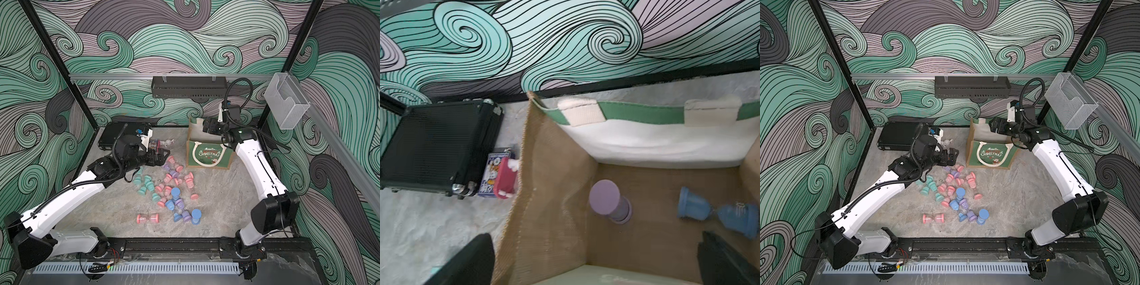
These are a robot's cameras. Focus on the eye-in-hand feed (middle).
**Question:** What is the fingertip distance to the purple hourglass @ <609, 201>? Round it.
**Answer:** about 22 centimeters

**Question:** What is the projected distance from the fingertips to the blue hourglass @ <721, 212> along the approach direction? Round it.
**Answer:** about 17 centimeters

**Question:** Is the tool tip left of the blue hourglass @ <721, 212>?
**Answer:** yes

